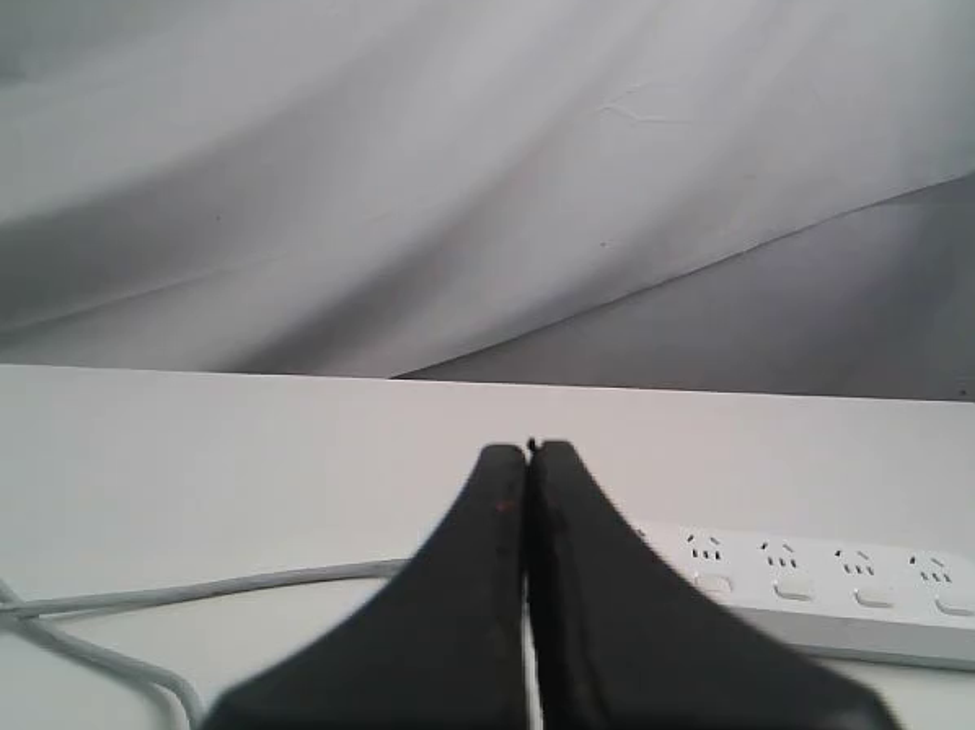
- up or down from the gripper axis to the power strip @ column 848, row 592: down
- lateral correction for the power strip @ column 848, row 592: right: 17.1 cm
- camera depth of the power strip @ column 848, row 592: 42.6 cm
